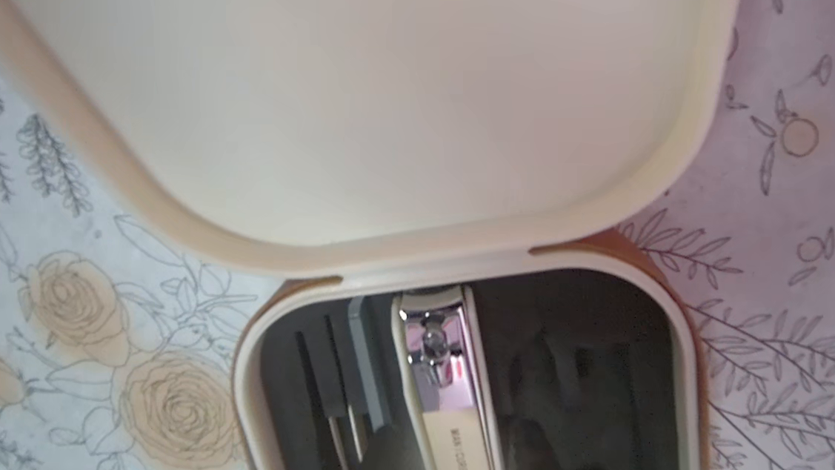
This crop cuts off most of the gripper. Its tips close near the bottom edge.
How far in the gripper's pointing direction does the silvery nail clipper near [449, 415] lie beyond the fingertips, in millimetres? 21 millimetres or so.
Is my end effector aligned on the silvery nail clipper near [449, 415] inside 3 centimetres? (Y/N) Y
